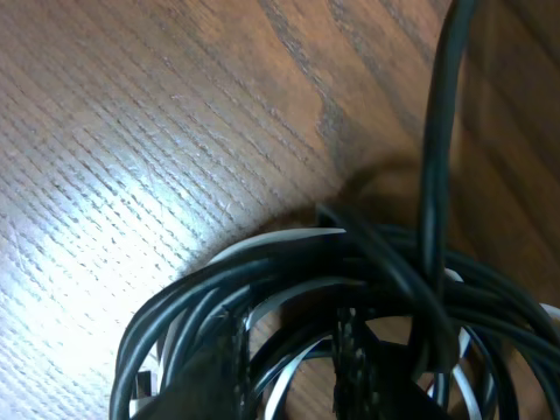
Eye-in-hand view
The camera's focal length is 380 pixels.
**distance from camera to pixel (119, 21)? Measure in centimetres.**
10 centimetres

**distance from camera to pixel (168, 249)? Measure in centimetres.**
11 centimetres

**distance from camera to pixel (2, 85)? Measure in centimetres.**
11 centimetres

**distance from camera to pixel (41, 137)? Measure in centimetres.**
11 centimetres

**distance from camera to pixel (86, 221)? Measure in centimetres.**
11 centimetres

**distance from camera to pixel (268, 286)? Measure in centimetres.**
10 centimetres

